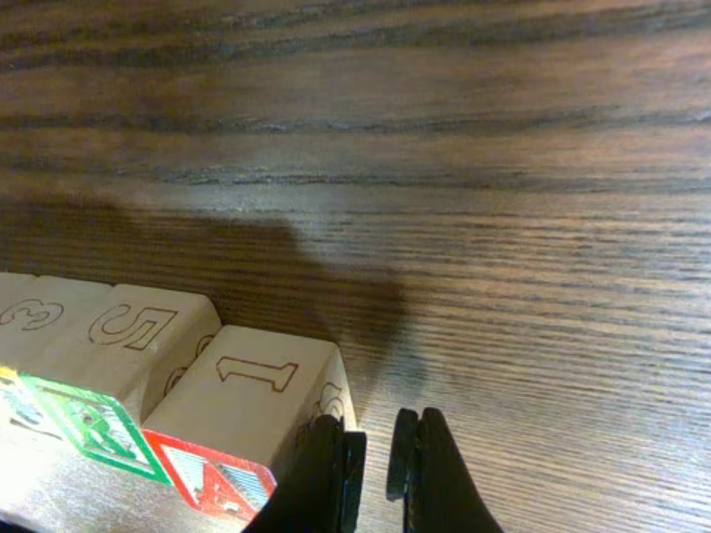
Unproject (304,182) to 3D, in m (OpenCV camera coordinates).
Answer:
(-0.009, -0.014, 0.081)

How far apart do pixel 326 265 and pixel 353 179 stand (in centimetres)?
2.0

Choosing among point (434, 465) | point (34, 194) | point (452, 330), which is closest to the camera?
point (434, 465)

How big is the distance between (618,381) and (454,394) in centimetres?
3.0

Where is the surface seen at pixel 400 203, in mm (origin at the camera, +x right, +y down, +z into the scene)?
(7, -10, 77)

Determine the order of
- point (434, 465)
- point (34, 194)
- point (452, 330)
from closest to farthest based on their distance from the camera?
point (434, 465), point (452, 330), point (34, 194)

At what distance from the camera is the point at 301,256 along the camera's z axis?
0.09m

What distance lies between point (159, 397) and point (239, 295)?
2.6 centimetres

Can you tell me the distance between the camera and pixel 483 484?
4.47 inches

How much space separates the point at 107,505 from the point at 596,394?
0.26 m

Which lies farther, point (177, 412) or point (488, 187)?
point (177, 412)

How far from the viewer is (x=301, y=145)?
77mm

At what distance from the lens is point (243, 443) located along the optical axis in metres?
0.08

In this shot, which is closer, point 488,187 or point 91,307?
point 488,187

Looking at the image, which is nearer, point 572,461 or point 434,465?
point 434,465

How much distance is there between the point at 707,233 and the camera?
0.206 ft

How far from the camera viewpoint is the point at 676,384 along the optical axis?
0.08 m

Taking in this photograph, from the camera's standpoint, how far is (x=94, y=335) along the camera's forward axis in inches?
4.04

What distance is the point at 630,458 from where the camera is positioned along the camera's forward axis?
9.1 cm

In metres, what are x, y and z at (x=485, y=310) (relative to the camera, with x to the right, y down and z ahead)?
(0.022, 0.008, 0.083)

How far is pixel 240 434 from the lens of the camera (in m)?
0.09

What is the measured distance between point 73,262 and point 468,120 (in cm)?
10.7

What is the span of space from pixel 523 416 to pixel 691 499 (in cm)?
3.4
